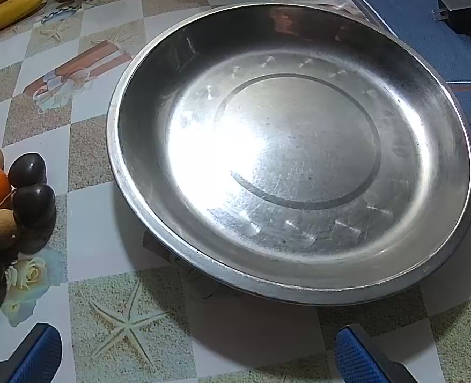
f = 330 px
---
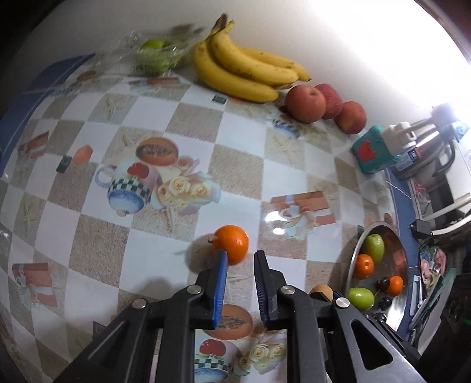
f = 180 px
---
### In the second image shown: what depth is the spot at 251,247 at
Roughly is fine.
19 cm

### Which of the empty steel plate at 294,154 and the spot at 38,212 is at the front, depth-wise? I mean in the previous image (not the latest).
The spot at 38,212

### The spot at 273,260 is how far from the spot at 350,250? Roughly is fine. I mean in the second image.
14 cm

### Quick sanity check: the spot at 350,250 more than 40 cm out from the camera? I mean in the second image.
No

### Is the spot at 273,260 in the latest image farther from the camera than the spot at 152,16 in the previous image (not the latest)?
No

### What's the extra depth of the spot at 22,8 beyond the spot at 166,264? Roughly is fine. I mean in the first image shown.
14 cm

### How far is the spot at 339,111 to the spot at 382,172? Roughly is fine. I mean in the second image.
20 cm

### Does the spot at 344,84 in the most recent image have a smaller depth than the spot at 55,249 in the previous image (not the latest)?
No

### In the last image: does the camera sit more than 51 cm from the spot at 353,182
No

